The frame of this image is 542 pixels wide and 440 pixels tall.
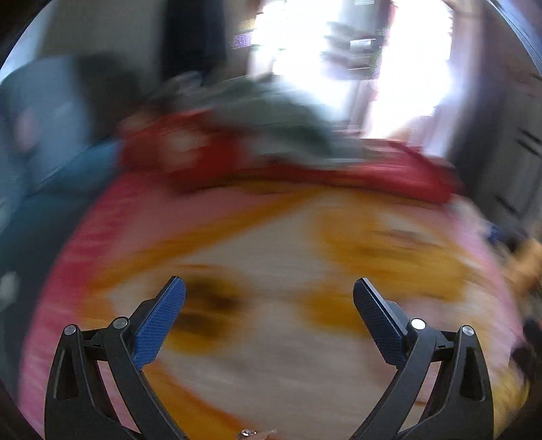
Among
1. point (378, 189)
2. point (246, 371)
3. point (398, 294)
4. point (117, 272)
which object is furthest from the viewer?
point (378, 189)

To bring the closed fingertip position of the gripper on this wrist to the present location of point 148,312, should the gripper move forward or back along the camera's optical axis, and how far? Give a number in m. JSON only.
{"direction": "back", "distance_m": 0.059}

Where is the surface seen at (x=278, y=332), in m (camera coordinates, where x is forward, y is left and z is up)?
(0.161, -0.008, -0.094)

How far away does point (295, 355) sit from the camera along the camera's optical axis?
0.147 meters

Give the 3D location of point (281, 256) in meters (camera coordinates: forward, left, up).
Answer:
(0.226, -0.013, -0.037)

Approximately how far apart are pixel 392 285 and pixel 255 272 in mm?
164

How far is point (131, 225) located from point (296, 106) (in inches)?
13.53

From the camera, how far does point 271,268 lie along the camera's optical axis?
211 mm

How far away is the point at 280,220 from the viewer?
270mm

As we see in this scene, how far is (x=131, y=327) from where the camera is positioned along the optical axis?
2.39 inches

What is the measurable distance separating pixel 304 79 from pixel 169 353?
157.3 cm

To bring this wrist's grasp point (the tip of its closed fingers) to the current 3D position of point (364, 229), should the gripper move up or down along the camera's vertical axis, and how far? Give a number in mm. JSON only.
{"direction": "up", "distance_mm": 24}

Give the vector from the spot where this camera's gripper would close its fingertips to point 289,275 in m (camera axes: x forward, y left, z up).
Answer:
(0.077, -0.020, -0.019)

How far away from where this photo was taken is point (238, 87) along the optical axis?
0.961 feet

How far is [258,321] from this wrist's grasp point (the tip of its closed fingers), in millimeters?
63

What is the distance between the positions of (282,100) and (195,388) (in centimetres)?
42.0

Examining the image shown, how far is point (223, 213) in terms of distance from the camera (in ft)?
0.863

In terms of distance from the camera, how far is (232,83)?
0.990ft

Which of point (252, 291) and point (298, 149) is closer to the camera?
point (252, 291)

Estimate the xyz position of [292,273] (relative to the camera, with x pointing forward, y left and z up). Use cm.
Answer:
(21.1, -2.3, -5.3)

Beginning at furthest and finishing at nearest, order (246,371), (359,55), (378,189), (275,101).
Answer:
(359,55) → (378,189) → (275,101) → (246,371)

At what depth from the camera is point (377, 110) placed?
199.4 centimetres

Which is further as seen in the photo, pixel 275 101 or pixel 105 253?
pixel 275 101

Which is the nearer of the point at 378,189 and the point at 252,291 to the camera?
the point at 252,291

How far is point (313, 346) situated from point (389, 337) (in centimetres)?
10.8

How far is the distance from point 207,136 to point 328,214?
0.223 meters

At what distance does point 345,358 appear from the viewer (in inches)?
5.74
